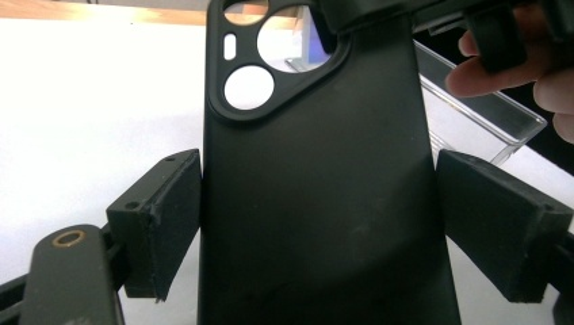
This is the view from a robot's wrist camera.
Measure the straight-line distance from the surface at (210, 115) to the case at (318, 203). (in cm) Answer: 4.9 cm
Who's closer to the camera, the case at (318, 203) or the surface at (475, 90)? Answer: the case at (318, 203)
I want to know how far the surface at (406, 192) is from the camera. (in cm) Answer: 9.1 cm
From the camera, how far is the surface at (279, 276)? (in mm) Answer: 89 mm
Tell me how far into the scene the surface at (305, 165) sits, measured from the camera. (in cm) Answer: 9.6 cm
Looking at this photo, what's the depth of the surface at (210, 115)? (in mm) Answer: 104 mm
